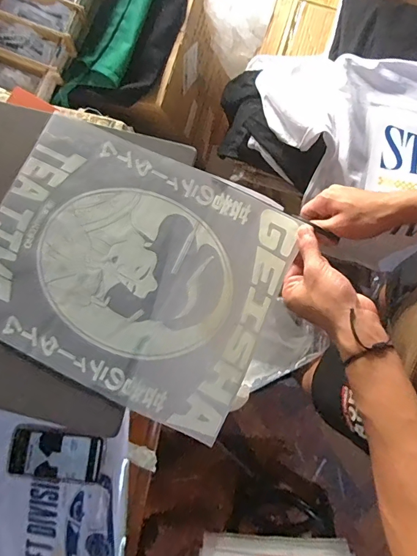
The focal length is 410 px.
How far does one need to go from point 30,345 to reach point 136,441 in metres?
0.357

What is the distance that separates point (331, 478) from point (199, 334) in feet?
3.526

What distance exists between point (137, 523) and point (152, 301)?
0.480 meters

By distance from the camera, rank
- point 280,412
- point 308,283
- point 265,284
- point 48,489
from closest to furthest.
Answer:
1. point 308,283
2. point 265,284
3. point 48,489
4. point 280,412

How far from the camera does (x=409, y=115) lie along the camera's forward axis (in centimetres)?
79.7

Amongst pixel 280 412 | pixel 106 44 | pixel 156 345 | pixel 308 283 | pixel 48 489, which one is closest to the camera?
pixel 308 283

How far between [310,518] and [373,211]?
107.8cm

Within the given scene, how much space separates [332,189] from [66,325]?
38.5 cm

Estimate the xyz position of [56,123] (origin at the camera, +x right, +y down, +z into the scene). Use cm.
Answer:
(-20.8, -21.9, 56.5)

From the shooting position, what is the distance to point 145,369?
0.557 metres

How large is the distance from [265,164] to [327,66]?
0.840 ft

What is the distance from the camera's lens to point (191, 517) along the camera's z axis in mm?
1424

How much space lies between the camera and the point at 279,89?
795mm

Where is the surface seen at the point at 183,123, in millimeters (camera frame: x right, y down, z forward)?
(-60, -389, 978)

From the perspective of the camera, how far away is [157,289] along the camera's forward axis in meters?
0.555

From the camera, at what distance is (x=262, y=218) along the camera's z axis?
50.2 centimetres

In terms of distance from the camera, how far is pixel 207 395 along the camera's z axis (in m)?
0.551

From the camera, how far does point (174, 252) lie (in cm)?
55.4

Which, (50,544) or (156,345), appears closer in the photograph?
(156,345)

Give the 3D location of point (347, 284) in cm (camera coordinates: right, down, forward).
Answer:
(14.8, 0.3, 42.3)

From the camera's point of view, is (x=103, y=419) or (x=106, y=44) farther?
(x=106, y=44)

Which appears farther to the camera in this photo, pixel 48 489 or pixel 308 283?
pixel 48 489

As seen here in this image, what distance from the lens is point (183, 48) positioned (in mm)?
813
